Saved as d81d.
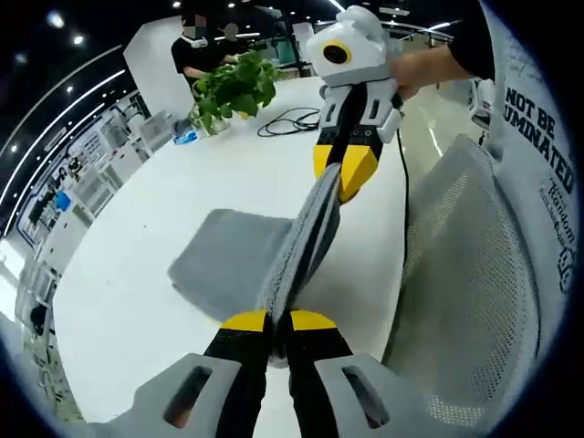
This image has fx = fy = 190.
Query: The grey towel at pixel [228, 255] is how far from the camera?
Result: About 31.8 centimetres
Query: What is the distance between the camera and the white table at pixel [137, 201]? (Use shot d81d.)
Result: About 56.2 centimetres
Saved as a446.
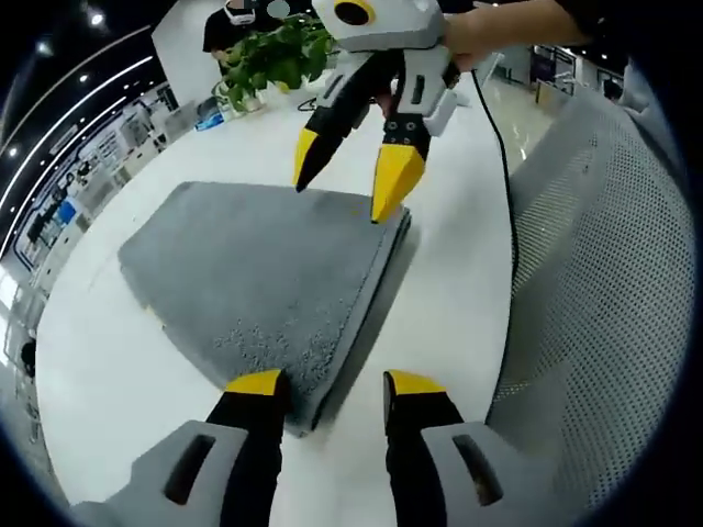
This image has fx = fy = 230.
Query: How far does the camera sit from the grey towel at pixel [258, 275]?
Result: About 16.5 centimetres
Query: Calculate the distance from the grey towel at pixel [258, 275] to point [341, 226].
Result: About 7.3 centimetres
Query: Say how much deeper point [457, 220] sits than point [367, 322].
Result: About 4.1 centimetres
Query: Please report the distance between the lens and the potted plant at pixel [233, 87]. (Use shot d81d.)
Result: About 52.2 centimetres
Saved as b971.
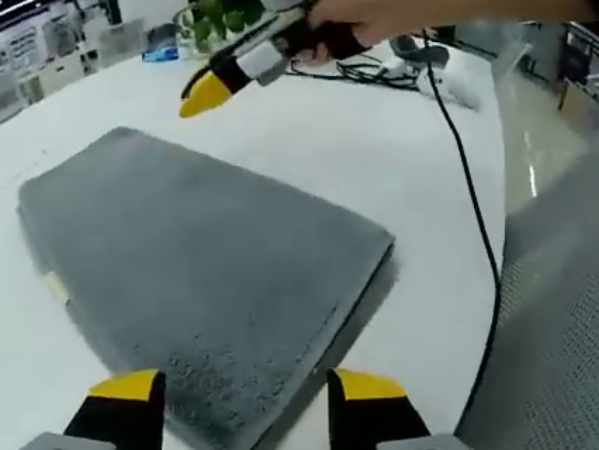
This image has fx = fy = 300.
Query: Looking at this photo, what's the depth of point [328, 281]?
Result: About 17.2 centimetres
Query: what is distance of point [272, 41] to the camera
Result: About 19.6 centimetres
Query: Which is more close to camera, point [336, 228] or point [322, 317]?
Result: Point [322, 317]
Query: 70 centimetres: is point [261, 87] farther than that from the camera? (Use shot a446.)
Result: No
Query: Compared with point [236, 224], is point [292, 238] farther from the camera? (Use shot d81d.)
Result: No
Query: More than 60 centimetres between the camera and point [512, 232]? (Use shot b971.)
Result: No
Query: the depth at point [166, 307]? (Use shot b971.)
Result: About 15.4 centimetres
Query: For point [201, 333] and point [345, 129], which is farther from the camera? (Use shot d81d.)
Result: Point [201, 333]
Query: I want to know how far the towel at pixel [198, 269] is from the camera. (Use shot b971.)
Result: About 17.5 centimetres
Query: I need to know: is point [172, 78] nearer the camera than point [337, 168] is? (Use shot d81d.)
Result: No
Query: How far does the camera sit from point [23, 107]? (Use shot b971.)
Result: About 148.8 centimetres
